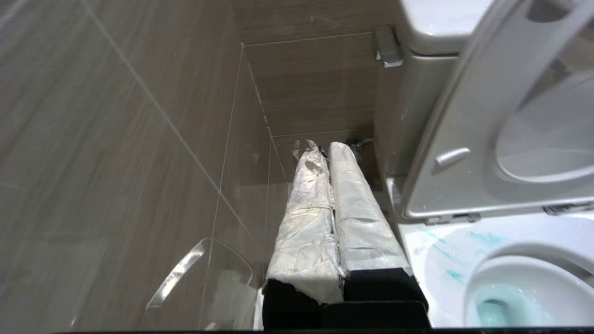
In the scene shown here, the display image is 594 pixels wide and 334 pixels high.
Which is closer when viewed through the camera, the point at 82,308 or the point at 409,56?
the point at 82,308

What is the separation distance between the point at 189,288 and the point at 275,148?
662mm

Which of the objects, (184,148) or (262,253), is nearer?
(184,148)

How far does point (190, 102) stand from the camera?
38.1 cm

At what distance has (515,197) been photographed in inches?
20.26

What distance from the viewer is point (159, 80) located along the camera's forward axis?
30.9 centimetres

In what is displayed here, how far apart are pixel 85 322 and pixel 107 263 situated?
39 mm

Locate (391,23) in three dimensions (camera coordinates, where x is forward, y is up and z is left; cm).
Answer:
(40.7, 20.3, -13.3)

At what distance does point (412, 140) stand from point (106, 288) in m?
0.419

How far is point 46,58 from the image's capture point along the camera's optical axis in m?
0.179

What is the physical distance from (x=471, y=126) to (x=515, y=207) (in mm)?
258

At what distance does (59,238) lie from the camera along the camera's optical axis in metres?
0.176

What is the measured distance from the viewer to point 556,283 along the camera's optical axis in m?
0.548

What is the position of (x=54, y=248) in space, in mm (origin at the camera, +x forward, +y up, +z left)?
(172, -46, 141)

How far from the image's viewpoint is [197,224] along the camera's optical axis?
14.66 inches

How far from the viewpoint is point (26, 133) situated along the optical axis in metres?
0.161

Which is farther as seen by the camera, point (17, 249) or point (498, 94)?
point (498, 94)

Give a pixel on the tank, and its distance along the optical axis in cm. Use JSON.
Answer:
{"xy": [417, 106], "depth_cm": 39.4}
